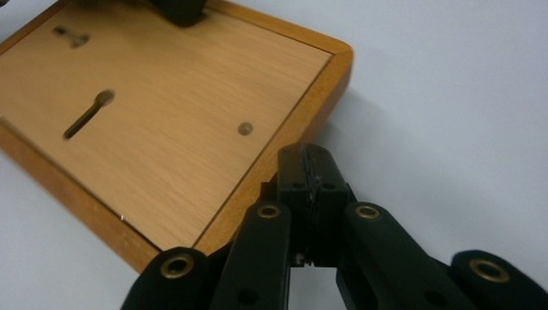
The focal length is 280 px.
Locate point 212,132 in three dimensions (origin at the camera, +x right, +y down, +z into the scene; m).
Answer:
(-0.021, -0.008, 0.098)

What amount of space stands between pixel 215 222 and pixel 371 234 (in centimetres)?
4.5

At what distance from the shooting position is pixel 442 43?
0.581 feet

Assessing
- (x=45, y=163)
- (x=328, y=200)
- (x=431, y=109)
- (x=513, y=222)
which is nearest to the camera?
(x=328, y=200)

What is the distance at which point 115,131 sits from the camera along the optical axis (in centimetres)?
10.2

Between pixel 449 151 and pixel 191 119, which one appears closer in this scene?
pixel 191 119

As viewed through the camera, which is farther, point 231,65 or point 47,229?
point 47,229

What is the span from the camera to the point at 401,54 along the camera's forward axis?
0.176 metres

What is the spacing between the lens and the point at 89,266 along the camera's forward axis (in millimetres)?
129

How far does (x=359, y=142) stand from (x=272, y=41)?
70mm

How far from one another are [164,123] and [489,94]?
170mm

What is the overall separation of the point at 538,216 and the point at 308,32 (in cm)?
12.8

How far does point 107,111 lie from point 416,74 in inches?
6.45

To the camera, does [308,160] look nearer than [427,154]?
Yes

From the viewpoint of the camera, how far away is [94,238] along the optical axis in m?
0.136

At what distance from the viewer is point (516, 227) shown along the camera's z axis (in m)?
0.122

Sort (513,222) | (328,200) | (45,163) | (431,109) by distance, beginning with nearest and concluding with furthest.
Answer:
(328,200) → (45,163) → (513,222) → (431,109)

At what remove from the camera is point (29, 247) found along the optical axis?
5.35 inches

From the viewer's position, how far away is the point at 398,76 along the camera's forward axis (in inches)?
6.59

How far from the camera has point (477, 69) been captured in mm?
165

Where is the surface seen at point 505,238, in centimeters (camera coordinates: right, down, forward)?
(10.0, 3.6, 12.0)

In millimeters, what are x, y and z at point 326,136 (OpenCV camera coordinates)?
(29, -10, 153)

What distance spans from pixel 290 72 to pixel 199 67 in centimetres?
3.7
